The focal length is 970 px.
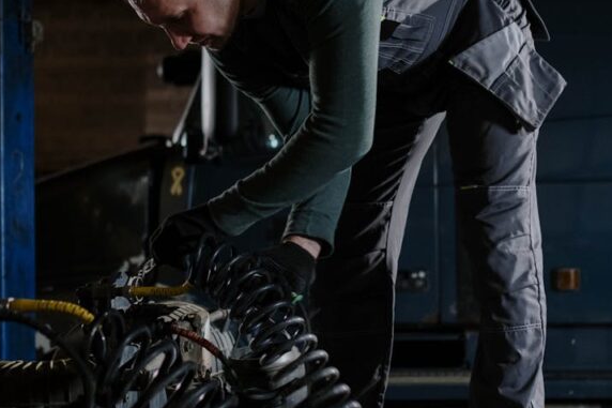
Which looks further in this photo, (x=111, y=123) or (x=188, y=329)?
(x=111, y=123)

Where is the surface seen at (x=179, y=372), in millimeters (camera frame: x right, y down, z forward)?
(-241, 320, 1874)

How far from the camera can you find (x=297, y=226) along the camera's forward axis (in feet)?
8.16

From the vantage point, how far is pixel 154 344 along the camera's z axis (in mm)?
1915

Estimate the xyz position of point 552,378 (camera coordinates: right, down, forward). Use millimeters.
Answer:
(984, 695, 3860)

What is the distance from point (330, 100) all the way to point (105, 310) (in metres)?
0.64

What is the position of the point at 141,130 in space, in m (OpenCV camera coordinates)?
(-1.58, -0.71, 9.42)

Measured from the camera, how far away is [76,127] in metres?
9.53

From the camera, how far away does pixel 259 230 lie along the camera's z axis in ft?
13.6

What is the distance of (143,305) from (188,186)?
2.23 meters

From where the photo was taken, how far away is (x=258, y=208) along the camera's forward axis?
223 centimetres

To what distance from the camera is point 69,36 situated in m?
9.63

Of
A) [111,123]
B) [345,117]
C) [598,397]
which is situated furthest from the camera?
[111,123]

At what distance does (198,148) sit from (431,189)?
3.37ft

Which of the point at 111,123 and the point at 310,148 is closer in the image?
the point at 310,148

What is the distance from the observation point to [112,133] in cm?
944

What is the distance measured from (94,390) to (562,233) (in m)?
2.62

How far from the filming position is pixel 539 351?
241 cm

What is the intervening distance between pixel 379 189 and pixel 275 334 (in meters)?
0.75

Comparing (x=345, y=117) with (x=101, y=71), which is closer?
(x=345, y=117)

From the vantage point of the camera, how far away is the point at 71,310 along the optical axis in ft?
5.89

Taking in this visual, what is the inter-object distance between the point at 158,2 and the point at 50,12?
26.3 feet

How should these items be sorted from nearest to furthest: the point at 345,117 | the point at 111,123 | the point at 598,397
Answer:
the point at 345,117, the point at 598,397, the point at 111,123
